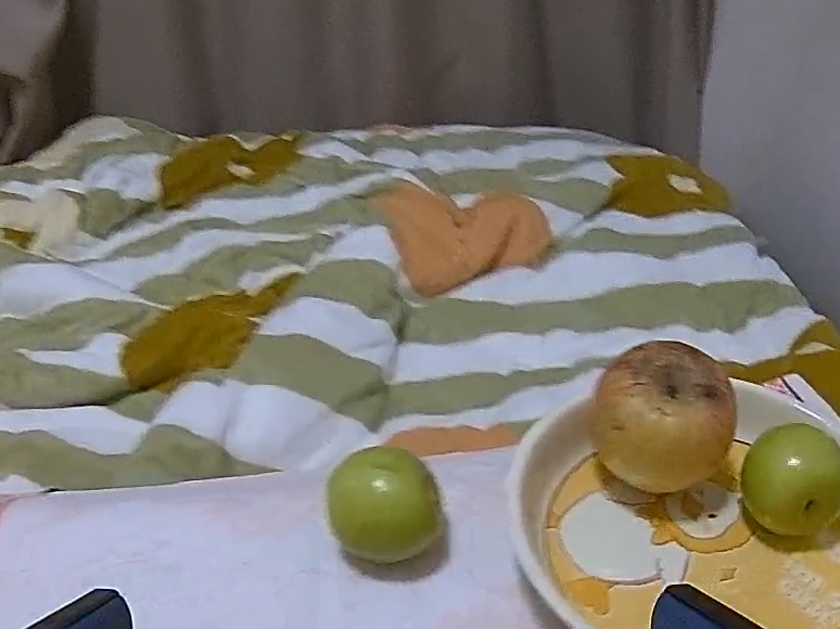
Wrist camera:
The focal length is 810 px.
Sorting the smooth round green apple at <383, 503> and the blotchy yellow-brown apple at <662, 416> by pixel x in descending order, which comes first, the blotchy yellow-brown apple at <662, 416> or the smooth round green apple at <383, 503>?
The blotchy yellow-brown apple
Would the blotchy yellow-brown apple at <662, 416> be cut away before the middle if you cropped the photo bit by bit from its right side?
Yes
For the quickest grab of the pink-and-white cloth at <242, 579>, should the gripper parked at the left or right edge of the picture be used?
Left
